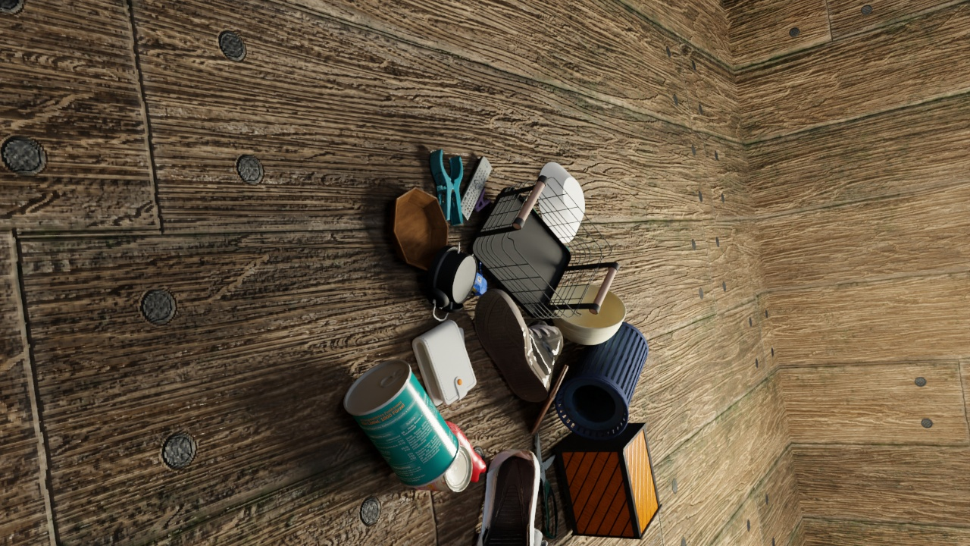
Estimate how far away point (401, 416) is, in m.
0.891
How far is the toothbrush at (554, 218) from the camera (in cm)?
141.0
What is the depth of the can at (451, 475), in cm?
100.5
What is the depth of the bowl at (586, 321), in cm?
138.5
